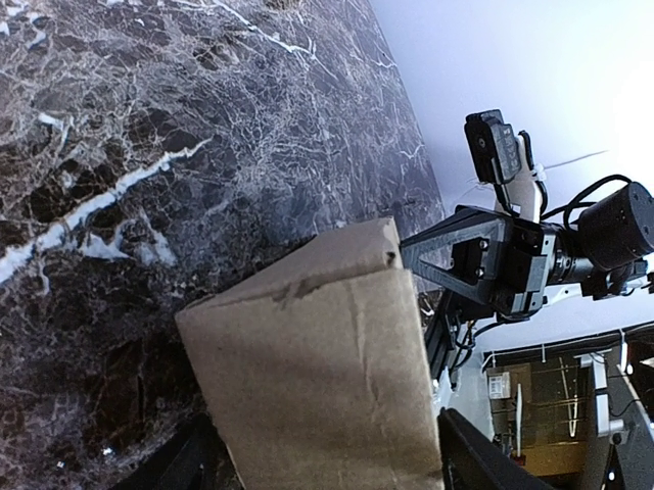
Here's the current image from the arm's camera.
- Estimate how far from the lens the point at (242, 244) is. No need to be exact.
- About 18cm.
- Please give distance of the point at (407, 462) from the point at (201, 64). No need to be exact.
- About 21cm.
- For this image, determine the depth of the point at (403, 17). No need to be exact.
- About 66cm.
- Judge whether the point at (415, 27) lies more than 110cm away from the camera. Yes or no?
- No.
